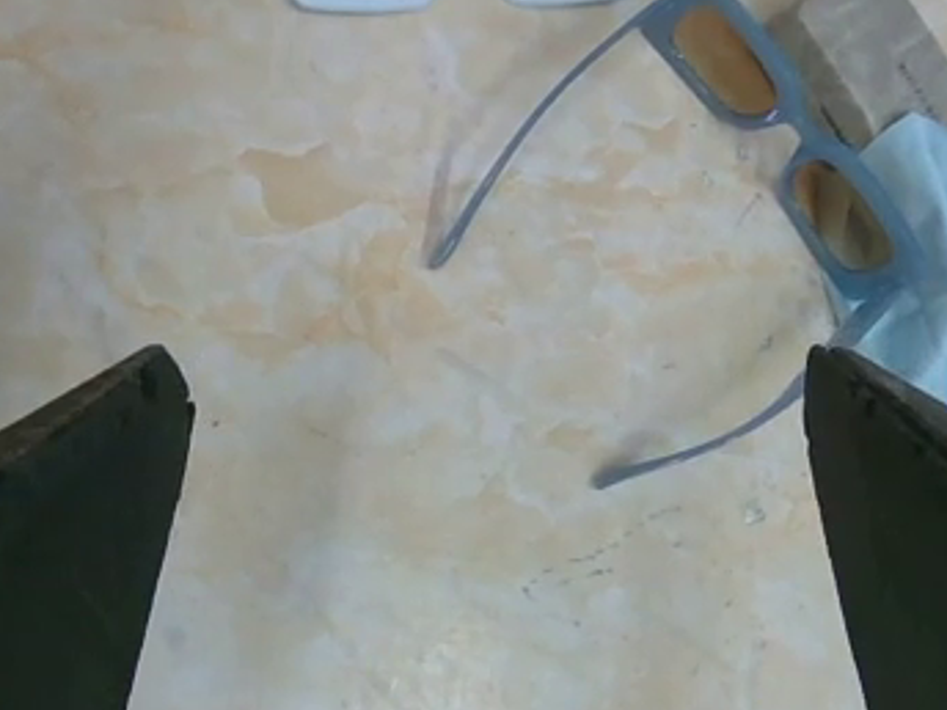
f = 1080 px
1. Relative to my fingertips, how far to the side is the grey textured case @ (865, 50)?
It's 15.0 cm to the right.
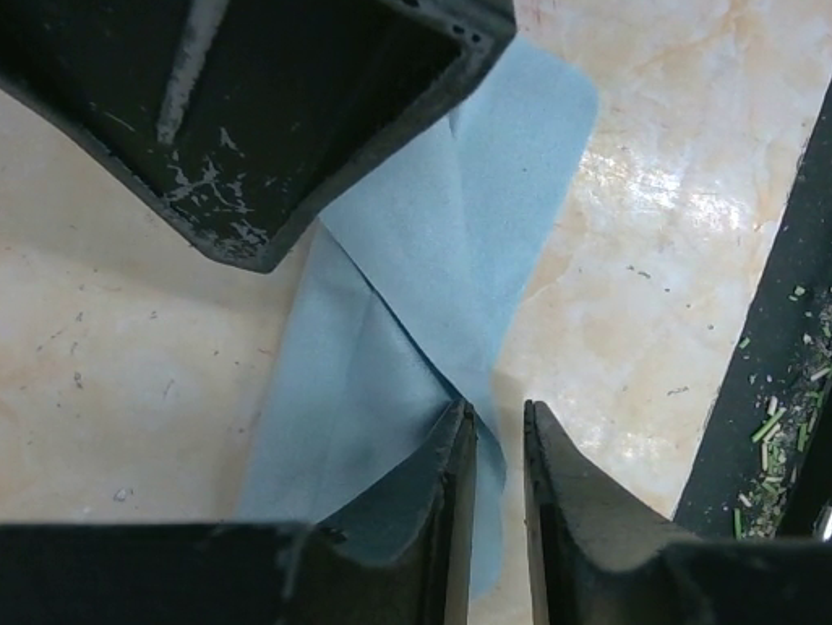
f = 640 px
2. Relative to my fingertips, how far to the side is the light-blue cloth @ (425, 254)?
It's 1.8 cm to the left.
